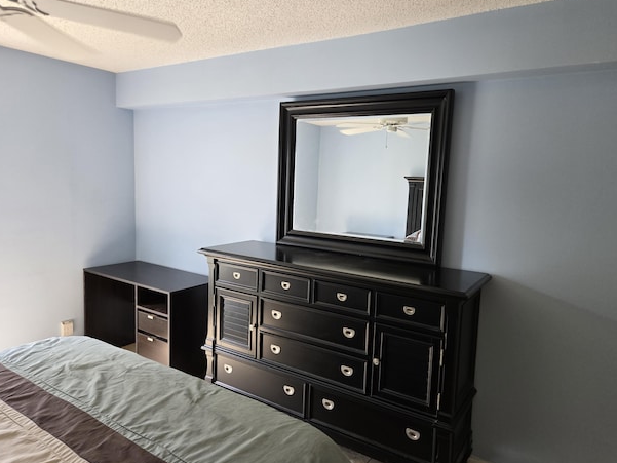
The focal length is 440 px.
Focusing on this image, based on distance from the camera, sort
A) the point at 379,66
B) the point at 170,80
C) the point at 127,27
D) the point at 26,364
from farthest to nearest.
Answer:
the point at 170,80, the point at 379,66, the point at 26,364, the point at 127,27

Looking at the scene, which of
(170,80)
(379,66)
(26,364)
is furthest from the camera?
(170,80)

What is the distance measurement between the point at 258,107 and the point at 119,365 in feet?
6.44

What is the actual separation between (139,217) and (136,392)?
2.57 m

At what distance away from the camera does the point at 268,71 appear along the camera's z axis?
9.19ft

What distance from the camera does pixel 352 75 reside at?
247 centimetres

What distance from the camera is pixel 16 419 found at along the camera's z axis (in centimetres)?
150

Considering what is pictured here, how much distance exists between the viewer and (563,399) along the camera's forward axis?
6.98 ft

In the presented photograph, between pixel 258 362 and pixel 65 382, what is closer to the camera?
pixel 65 382

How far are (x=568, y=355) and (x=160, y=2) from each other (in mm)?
2607

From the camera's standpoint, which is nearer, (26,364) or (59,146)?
(26,364)

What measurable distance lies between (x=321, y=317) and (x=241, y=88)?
1621 mm

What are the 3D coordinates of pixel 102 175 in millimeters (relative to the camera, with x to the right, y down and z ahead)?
(-1738, -476, 3707)

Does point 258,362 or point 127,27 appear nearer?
point 127,27

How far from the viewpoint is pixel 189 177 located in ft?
11.7

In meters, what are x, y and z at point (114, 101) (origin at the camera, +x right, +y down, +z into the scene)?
(-1.65, -1.11, 3.74)

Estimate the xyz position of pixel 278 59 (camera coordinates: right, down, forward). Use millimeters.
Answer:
(-187, -1086, 2752)

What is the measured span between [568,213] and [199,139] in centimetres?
262

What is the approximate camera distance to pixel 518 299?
2207 millimetres

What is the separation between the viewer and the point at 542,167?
83.3 inches

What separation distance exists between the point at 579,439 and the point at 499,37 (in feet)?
6.47

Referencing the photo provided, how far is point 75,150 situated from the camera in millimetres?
3505

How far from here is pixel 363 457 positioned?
2.43 m
